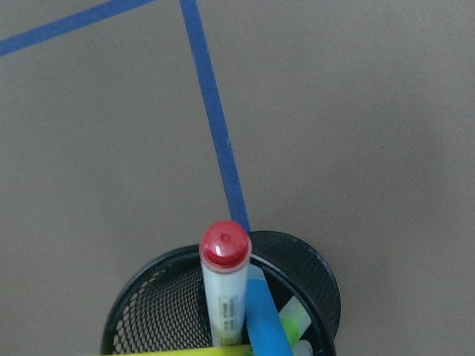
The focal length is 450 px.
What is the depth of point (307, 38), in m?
0.26
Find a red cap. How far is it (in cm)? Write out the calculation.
Location: (226, 245)
Endpoints: (200, 246), (250, 246)
Apparent size = 250 - 200 = 50 px
Actual size ≈ 1.5 cm
Depth = focal length · actual size / apparent size = 450 · 1.5 / 50 = 13.5 cm
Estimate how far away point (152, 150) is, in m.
0.28
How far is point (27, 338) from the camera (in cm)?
28.9
